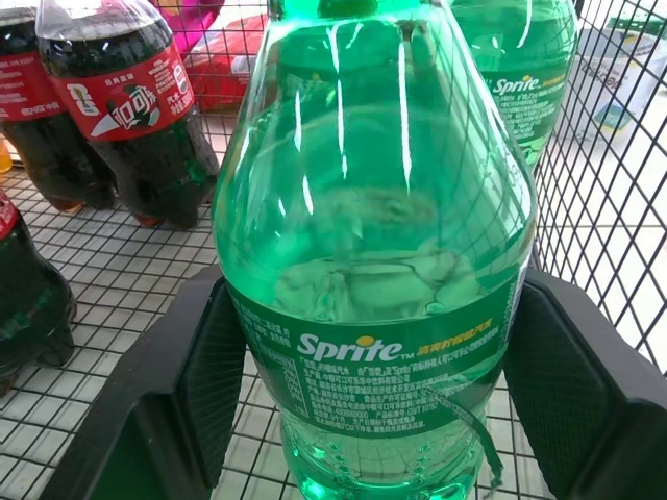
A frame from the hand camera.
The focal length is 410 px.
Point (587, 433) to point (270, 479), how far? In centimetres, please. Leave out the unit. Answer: 12.4
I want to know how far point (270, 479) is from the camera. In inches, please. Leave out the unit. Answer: 6.0
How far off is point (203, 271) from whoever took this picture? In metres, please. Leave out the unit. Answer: 0.082
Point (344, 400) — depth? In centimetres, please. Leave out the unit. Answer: 6.8
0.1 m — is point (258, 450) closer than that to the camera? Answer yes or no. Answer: no
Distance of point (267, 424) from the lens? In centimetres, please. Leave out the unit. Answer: 17.0
